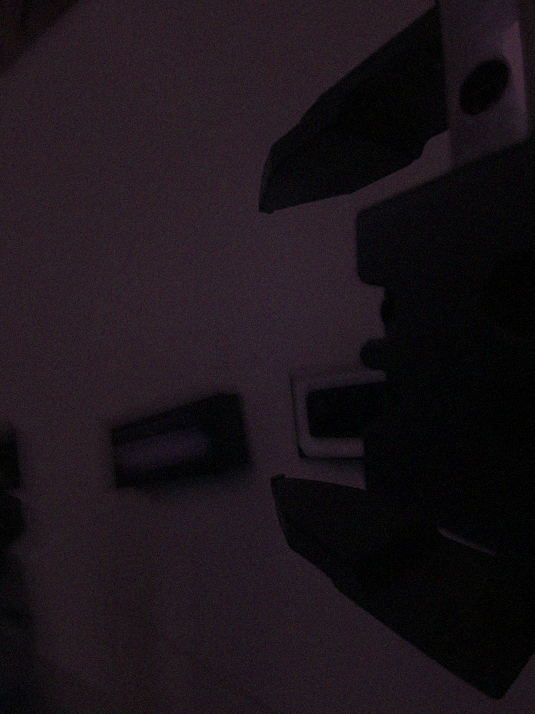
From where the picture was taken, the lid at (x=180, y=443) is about 21.4 cm away.
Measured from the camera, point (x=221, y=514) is 22.3 cm away.
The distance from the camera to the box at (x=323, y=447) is 17.3 cm.
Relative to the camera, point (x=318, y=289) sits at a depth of 21.0 cm.
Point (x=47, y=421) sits 32.8 cm from the camera.
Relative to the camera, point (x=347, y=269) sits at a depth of 20.2 cm.
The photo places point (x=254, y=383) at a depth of 22.4 cm.
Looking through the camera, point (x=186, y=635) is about 22.4 cm away.
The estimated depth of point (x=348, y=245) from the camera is 20.4 cm.
